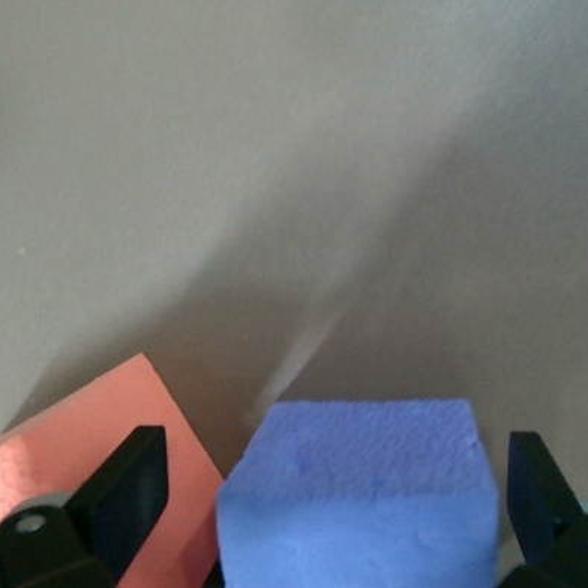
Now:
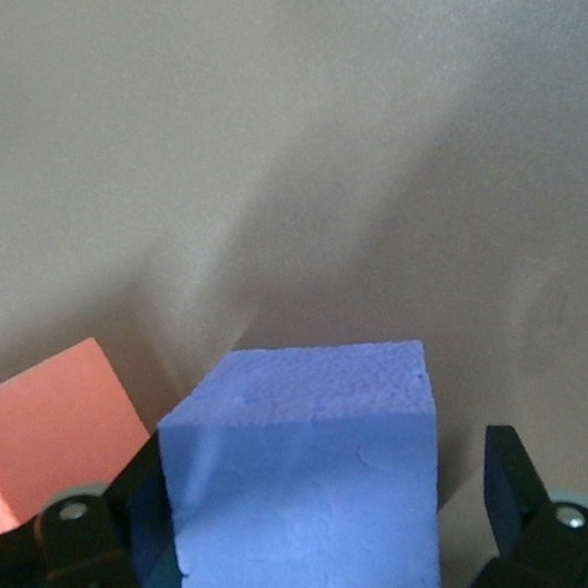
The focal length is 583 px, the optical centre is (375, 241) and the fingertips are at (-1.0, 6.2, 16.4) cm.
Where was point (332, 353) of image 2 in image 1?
[379, 411]
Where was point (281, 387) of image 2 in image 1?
[334, 452]
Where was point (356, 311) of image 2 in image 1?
[400, 349]
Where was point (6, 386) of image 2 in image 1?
[63, 404]
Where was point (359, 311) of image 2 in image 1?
[403, 349]
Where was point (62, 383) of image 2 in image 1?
[116, 399]
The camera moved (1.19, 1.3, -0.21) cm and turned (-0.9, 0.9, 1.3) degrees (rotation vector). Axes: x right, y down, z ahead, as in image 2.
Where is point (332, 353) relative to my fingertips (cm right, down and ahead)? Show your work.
Same point in image 1: (379, 411)
Lens distortion: small
Corrected for the turn = (379, 411) rotated by (0.9, -0.9, -1.3) degrees = (374, 401)
Shift in y = 401 − 353 = 48 px
Pixels from centre = 401 − 241 = 160 px
Depth = (focal length × move down − pixels from centre × move ahead) ÷ shift = (583 × 1.3 − 160 × (-0.21)) ÷ 48 = (757.9 − (-33.6)) ÷ 48 = 791.5 ÷ 48 = 16.5 cm
Right of the camera = (x − centre x) × depth ÷ focal length = (332 − 375) × 16.5 ÷ 583 = -1.2 cm
Down from the camera = (y − centre y) × depth ÷ focal length = (353 − 241) × 16.5 ÷ 583 = 3.2 cm
From the fingertips = (right, down, depth) − fingertips = (-1.2, 3.2, 16.5) − (-1.0, 6.2, 16.4) = (-0.2, -3.0, 0.1) cm
Between the fingers? no
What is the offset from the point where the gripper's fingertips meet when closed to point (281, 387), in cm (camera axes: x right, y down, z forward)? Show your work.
Same point in image 1: (334, 452)
Lens distortion: small
Corrected for the turn = (334, 452) rotated by (0.9, -0.9, -1.3) degrees = (330, 443)
Shift in y = 443 − 387 = 56 px
Pixels from centre = 443 − 241 = 202 px
Depth = (focal length × move down − pixels from centre × move ahead) ÷ shift = (583 × 1.3 − 202 × (-0.21)) ÷ 56 = (757.9 − (-42.42)) ÷ 56 = 800.32 ÷ 56 = 14.3 cm
Right of the camera = (x − centre x) × depth ÷ focal length = (281 − 375) × 14.3 ÷ 583 = -2.3 cm
Down from the camera = (y − centre y) × depth ÷ focal length = (387 − 241) × 14.3 ÷ 583 = 3.6 cm
From the fingertips = (right, down, depth) − fingertips = (-2.3, 3.6, 14.3) − (-1.0, 6.2, 16.4) = (-1.3, -2.6, -2.1) cm
Between the fingers? no
